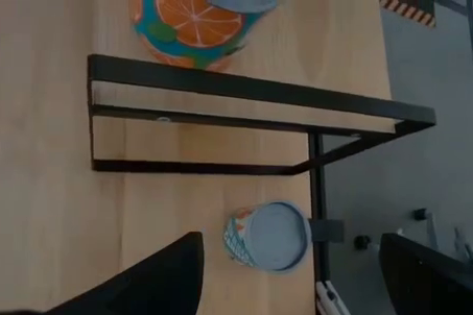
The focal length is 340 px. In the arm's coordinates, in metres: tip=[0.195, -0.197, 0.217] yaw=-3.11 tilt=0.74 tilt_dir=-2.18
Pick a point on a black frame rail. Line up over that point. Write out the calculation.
Black frame rail: pixel (112, 69)
Going straight down, the gripper lands at: (156, 262)
Gap right in the picture ≈ -0.059 m
Gap up in the picture ≈ 0.073 m
Picture right, in the arm's axes = (cos(yaw), sin(yaw)) = (cos(-3.11), sin(-3.11)) = (-1.000, -0.032)
Picture up, in the arm's axes = (-sin(yaw), cos(yaw)) = (0.032, -1.000)
Move = gap right · picture right + gap up · picture up = -0.059 · (-1.000, -0.032) + 0.073 · (0.032, -1.000) = (0.061, -0.071) m
Target = tip + move = (0.195, -0.197) + (0.061, -0.071) = (0.256, -0.268) m
Length of the move = √(0.061² + (-0.071)²) = 0.094 m
Already lined up (within 0.02 m)? 0.094 ≥ 0.02, so no
